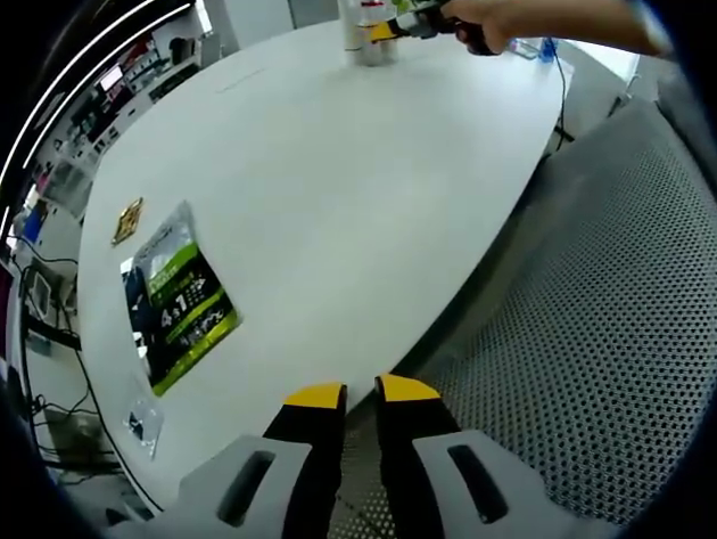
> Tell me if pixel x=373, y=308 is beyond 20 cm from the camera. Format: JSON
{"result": false}
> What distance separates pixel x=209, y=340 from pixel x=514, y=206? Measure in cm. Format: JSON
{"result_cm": 26.1}
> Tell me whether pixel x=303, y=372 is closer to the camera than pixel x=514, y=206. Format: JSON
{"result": true}
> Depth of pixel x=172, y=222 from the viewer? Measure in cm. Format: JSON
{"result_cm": 19.1}
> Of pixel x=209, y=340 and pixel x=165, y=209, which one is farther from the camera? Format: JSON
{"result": "pixel x=165, y=209"}
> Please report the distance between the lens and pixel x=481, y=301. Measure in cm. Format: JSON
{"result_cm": 14.7}
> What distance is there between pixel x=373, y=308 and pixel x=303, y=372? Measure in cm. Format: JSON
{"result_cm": 5.8}
